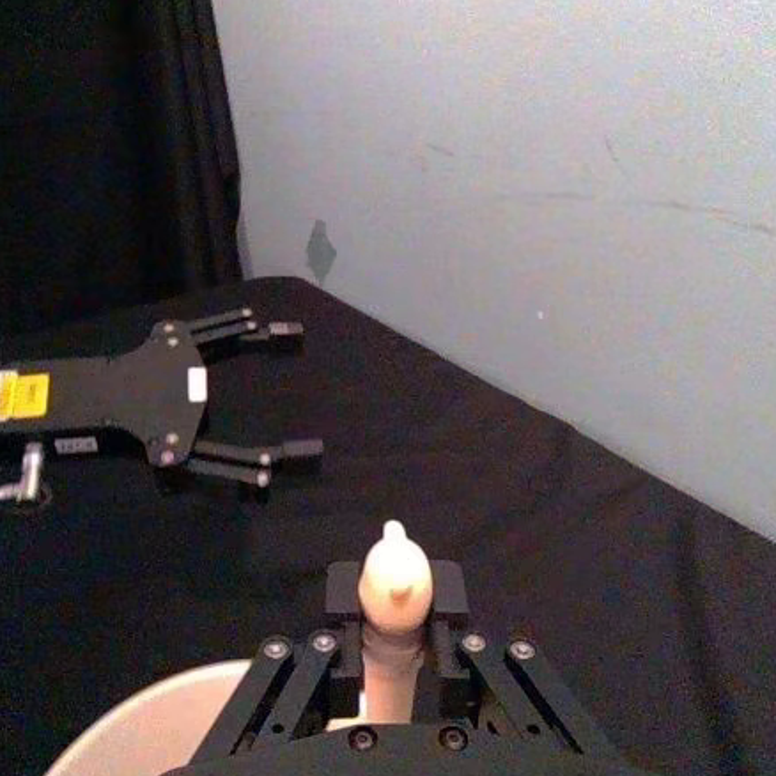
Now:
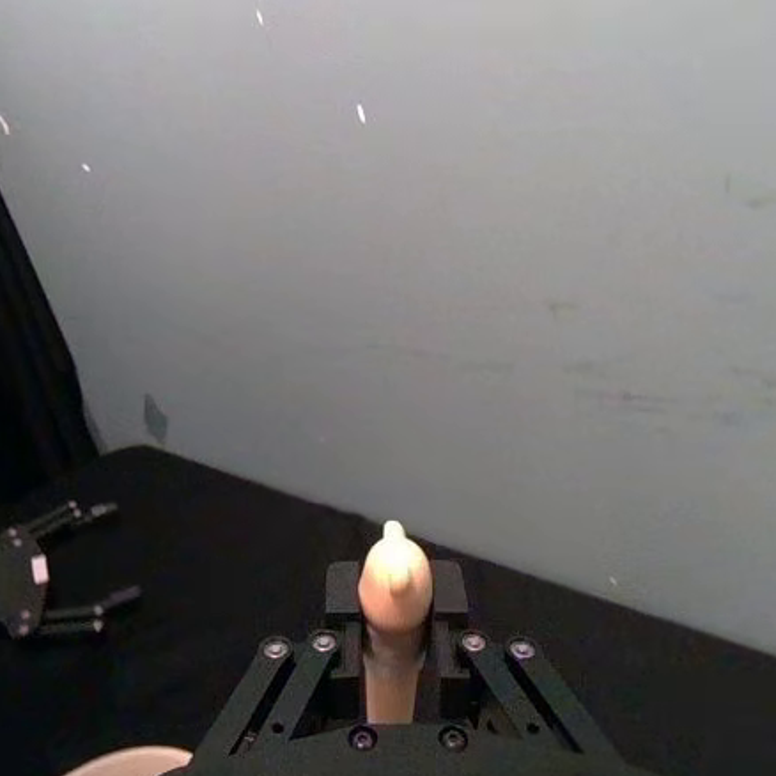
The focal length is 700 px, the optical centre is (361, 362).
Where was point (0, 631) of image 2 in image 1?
[136, 450]
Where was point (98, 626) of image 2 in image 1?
[263, 479]
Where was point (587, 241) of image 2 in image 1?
out of view
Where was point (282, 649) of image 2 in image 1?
on the gripper
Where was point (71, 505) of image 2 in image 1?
[245, 314]
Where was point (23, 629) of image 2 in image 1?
[167, 457]
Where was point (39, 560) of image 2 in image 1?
[198, 373]
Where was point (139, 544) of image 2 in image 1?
[285, 385]
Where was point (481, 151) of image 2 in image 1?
out of view
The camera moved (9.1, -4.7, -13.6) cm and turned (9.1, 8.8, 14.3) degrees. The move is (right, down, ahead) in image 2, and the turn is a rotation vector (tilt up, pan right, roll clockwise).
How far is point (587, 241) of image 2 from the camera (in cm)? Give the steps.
Match in image 1: out of view, so can't triangulate
Estimated depth ≈ 40.7 cm
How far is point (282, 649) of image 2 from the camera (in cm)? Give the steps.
Match in image 1: it moves with the camera, so can't triangulate
Estimated depth ≈ 13.1 cm
